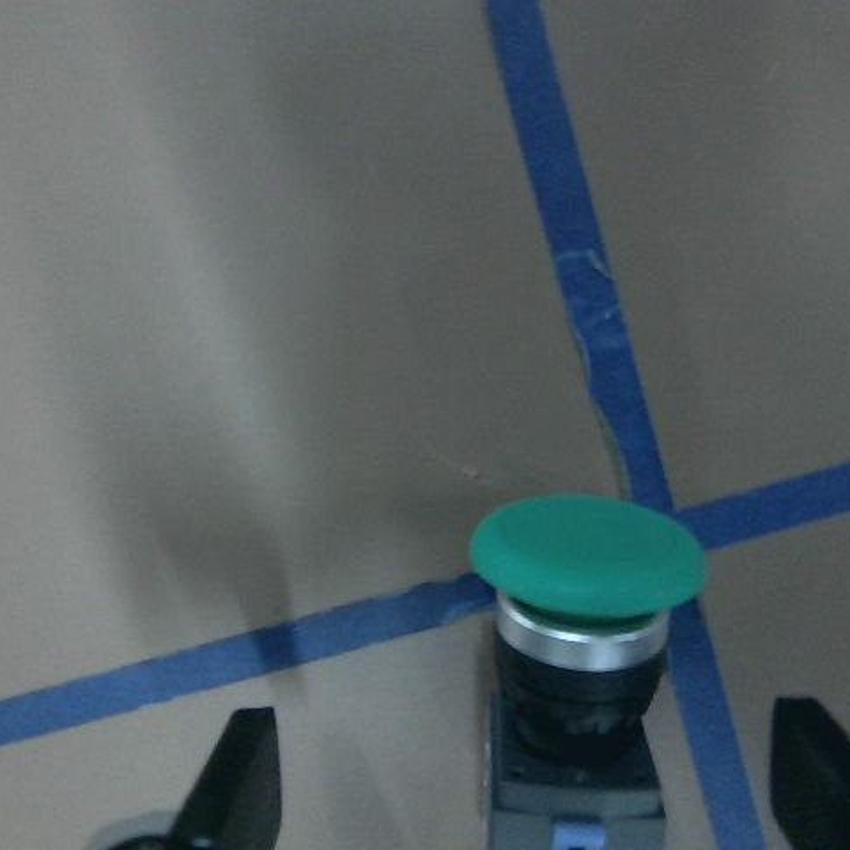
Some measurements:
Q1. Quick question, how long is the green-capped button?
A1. It comes to about 1.5 inches.

